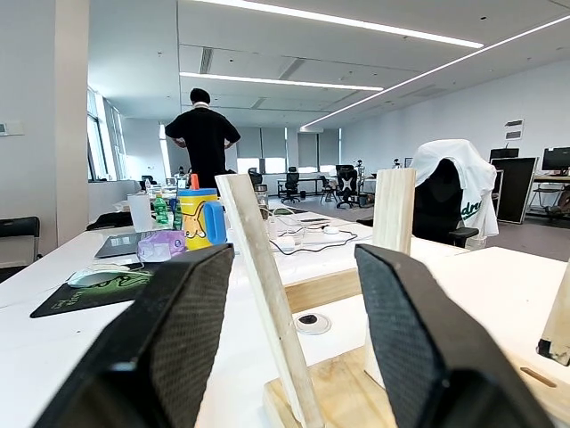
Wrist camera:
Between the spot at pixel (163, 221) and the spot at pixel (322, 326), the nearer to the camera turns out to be the spot at pixel (322, 326).
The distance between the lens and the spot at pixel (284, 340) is 20.4 centimeters.
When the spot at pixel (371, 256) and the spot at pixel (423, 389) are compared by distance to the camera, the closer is the spot at pixel (423, 389).
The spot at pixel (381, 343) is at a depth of 7.6 centimeters.
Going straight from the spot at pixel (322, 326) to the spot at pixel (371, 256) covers 35.1 centimeters.
